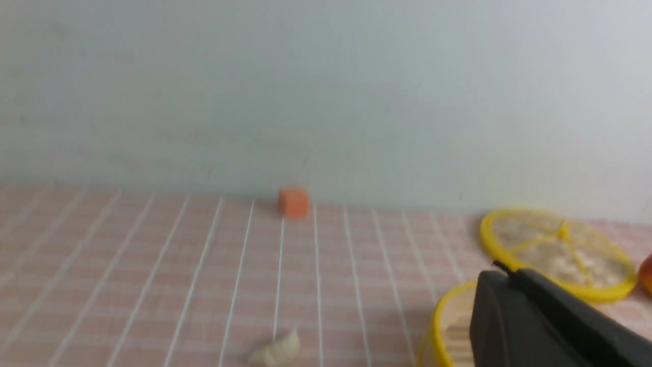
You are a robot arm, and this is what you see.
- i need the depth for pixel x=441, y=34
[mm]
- About 599 mm.
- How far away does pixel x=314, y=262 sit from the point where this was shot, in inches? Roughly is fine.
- About 23 in.
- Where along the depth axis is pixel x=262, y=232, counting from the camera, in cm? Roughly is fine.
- About 64 cm.
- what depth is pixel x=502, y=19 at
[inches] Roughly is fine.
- About 23 in.
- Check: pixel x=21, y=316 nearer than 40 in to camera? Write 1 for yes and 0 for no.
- 1
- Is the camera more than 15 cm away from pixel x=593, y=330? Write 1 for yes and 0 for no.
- 0
